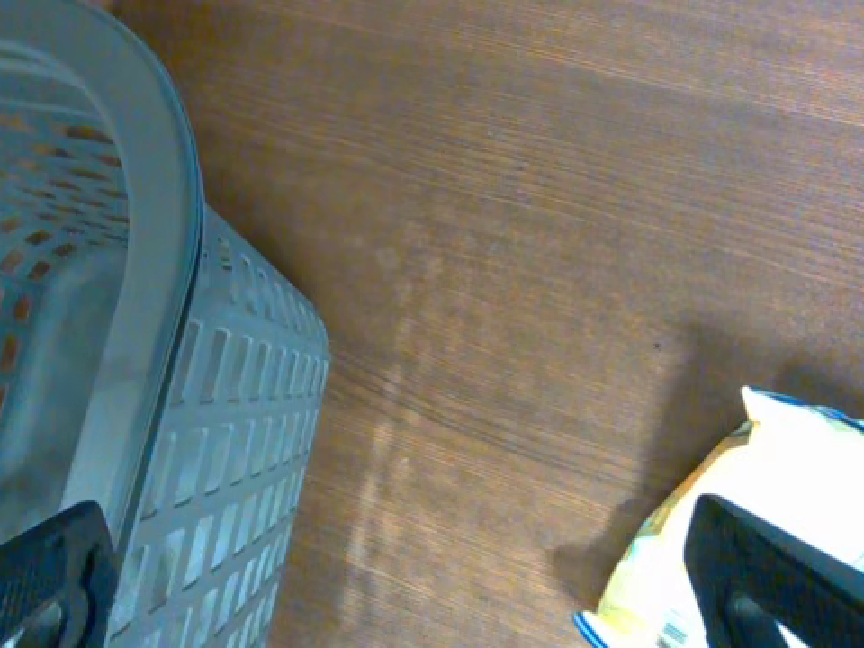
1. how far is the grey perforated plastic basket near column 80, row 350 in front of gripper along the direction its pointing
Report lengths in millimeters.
312mm
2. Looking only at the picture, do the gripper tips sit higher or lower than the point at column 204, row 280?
lower
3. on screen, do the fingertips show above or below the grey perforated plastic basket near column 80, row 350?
below
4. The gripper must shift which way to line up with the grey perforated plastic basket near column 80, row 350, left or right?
left
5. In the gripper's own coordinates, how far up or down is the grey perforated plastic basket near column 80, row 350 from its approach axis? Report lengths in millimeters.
down: 136mm
